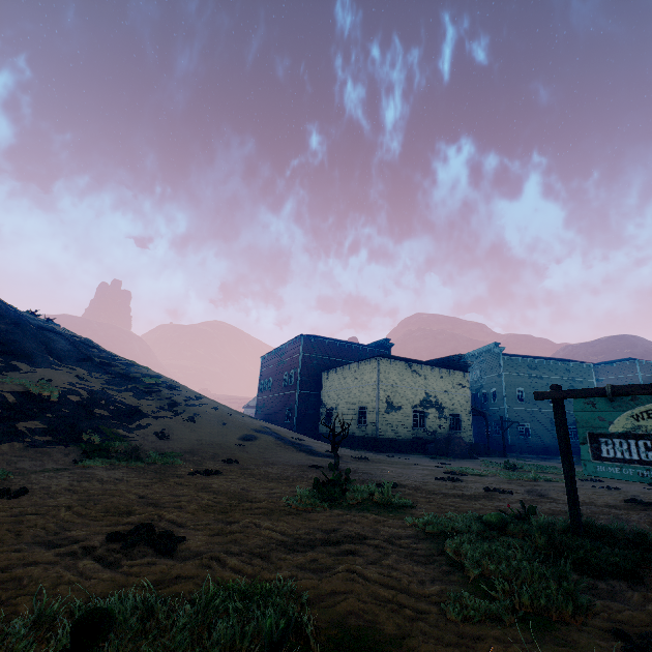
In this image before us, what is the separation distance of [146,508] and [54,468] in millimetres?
4972

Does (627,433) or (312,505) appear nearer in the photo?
(627,433)

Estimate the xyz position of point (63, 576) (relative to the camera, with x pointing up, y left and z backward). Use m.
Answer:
(-2.16, 2.25, -2.85)

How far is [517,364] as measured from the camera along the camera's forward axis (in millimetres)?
39973

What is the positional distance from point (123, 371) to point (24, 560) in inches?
754

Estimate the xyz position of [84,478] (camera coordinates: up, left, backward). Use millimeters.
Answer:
(-3292, 5168, -7109)

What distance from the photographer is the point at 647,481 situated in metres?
4.35

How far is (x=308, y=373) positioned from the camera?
1410 inches

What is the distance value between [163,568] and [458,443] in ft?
79.2

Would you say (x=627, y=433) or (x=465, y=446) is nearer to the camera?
(x=627, y=433)

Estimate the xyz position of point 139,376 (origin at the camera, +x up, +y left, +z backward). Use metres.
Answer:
(-3.12, 11.34, -20.17)

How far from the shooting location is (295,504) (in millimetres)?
5837

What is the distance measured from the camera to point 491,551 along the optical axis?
3.86m

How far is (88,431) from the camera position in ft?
37.9

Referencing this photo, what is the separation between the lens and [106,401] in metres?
14.5

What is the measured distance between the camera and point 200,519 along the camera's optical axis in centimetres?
479

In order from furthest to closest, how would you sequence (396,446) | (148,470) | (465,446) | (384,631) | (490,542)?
(396,446) > (465,446) > (148,470) > (490,542) > (384,631)

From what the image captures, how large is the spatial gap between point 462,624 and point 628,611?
1616mm

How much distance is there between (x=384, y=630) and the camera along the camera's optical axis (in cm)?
235

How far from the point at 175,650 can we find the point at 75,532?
2869mm

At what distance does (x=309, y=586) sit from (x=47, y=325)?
2354 cm

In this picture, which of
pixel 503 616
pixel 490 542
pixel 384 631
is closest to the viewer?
pixel 384 631

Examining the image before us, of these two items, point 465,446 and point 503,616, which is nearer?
point 503,616
